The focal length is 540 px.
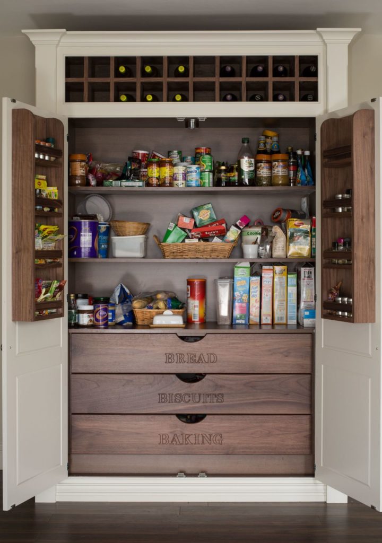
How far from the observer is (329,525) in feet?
8.61

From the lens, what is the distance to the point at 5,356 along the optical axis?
8.20 ft

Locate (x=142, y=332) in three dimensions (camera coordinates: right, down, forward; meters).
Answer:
(-0.26, 0.33, 2.91)

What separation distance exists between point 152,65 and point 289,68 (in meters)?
0.78

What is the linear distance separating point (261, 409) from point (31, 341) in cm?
127

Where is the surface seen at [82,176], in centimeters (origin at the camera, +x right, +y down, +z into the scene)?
(-61, -53, 302)

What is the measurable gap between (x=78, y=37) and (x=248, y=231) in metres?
1.41

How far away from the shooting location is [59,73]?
2.91m

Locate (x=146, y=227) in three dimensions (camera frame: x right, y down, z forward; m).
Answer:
(-0.26, -0.26, 3.15)

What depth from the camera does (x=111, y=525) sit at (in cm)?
262

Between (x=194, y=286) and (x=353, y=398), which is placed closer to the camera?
(x=353, y=398)

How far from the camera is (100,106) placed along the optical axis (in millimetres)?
2930

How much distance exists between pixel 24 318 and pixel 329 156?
67.2 inches

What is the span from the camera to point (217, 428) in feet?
9.53

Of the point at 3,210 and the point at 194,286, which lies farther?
the point at 194,286

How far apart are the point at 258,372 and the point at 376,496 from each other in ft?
2.69

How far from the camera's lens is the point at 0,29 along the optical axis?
127 inches

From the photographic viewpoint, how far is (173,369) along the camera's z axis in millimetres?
2918

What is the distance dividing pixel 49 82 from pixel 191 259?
1.24 m

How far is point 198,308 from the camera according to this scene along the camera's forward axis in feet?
10.3
